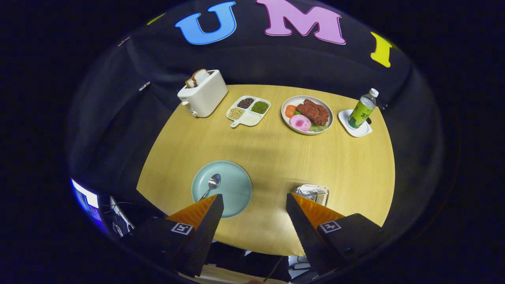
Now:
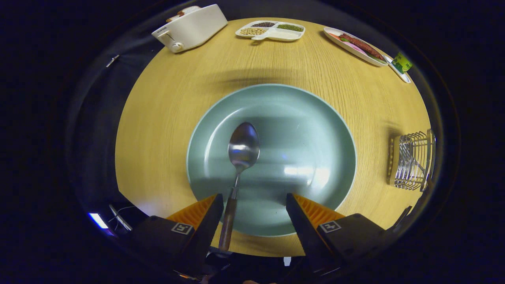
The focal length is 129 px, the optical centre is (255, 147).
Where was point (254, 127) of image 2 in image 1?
[219, 176]
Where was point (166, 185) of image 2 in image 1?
[178, 193]
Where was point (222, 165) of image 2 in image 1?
[205, 187]
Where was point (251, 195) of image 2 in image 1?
hidden
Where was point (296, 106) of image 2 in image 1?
[236, 170]
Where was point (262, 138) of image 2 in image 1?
[221, 181]
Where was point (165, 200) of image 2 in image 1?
[174, 200]
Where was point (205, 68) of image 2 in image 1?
[207, 140]
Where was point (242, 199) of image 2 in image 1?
hidden
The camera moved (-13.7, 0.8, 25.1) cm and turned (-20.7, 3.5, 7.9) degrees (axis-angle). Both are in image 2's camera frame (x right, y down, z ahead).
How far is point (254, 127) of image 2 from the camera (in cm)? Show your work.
Match in image 1: (219, 176)
Lens distortion: too large to triangulate
Depth ≈ 16.5 cm
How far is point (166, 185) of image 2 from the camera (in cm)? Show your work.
Match in image 1: (178, 193)
Lens distortion: too large to triangulate
Depth ≈ 18.8 cm
